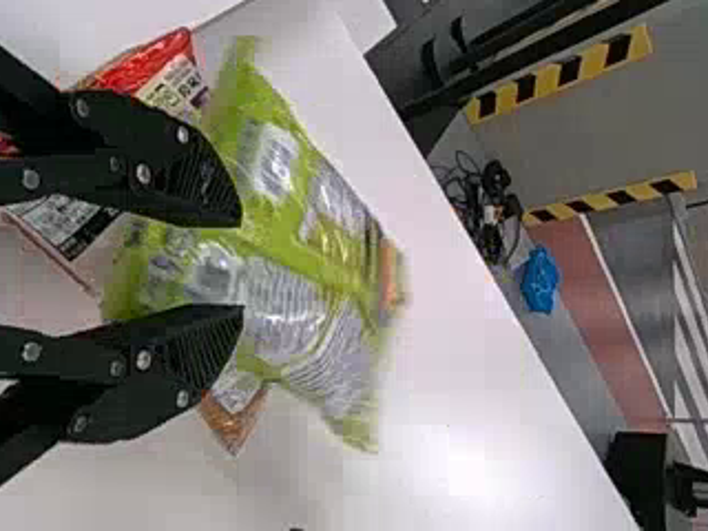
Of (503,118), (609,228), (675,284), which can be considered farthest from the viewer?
(675,284)

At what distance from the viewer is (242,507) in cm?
32.4

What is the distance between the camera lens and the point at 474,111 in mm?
2186

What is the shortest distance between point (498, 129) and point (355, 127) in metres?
1.926

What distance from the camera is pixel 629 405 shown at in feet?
10.891

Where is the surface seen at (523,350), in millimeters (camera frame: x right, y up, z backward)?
(236, -119, -653)

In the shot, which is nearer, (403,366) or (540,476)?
(403,366)

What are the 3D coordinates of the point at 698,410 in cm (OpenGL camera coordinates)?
(395.2, -167.1, -517.4)

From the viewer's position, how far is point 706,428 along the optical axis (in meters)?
5.333

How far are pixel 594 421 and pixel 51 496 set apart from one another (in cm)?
302.0

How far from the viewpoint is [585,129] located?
200.5cm

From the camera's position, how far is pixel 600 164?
2.060 metres

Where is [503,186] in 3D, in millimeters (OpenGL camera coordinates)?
(712, 374, -2233)

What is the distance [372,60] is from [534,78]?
2.374 feet

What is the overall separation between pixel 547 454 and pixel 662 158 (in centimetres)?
177.9

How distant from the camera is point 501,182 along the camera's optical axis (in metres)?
2.213

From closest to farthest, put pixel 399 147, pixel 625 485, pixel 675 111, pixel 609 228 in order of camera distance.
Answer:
pixel 399 147 < pixel 675 111 < pixel 625 485 < pixel 609 228

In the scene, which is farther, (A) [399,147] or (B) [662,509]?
(B) [662,509]

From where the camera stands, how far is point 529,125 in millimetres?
2111

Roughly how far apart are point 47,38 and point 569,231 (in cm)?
314.0

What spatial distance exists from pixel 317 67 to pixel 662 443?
303.1cm

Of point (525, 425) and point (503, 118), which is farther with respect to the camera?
point (503, 118)

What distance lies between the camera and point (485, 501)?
525 mm
